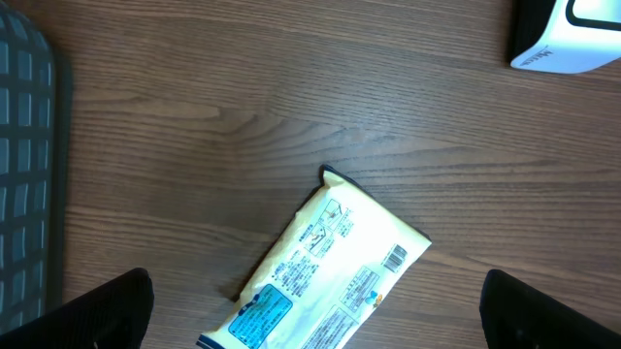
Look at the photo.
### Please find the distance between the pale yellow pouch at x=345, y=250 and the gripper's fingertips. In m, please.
The fingertips are 0.230 meters from the pale yellow pouch at x=345, y=250.

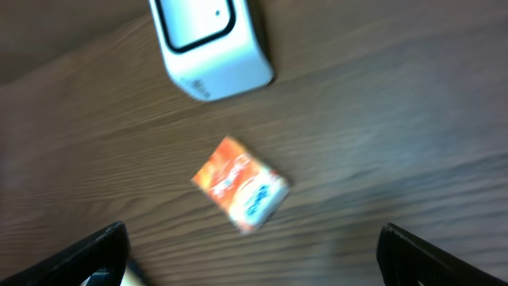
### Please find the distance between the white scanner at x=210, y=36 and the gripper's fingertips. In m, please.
The fingertips are 0.175 meters from the white scanner at x=210, y=36.

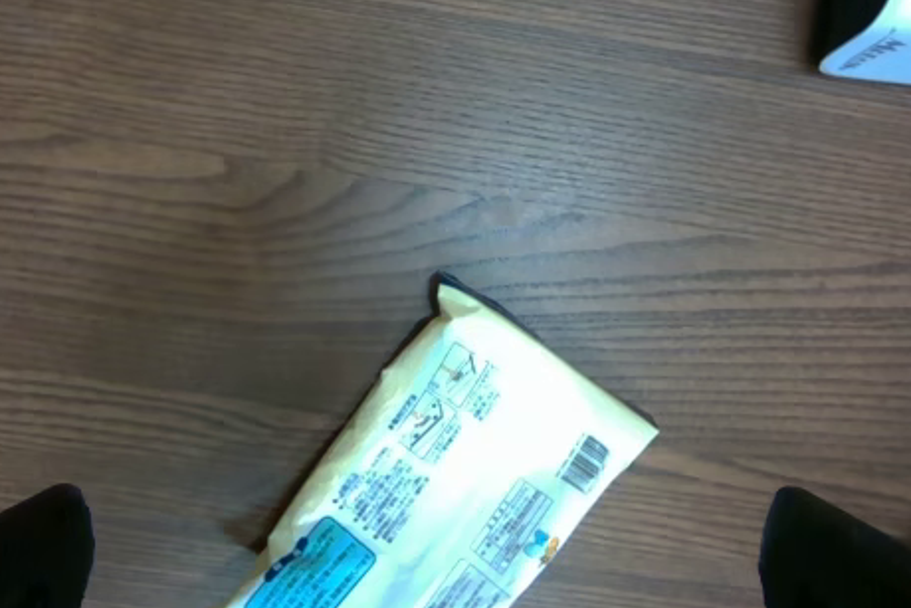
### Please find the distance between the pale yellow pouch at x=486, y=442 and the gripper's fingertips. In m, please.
The fingertips are 0.229 meters from the pale yellow pouch at x=486, y=442.

